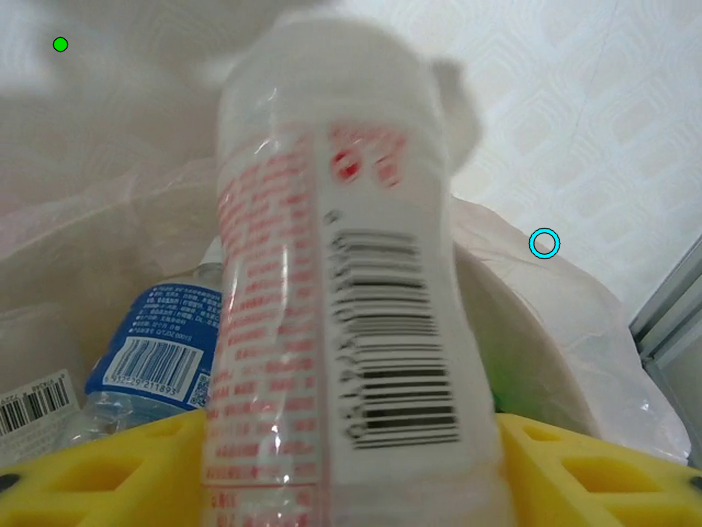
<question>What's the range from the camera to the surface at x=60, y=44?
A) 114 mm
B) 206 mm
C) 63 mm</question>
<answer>B</answer>
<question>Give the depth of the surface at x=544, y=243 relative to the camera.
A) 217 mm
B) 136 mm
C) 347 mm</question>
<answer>C</answer>
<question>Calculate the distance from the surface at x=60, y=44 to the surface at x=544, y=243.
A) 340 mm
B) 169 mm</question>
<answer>A</answer>
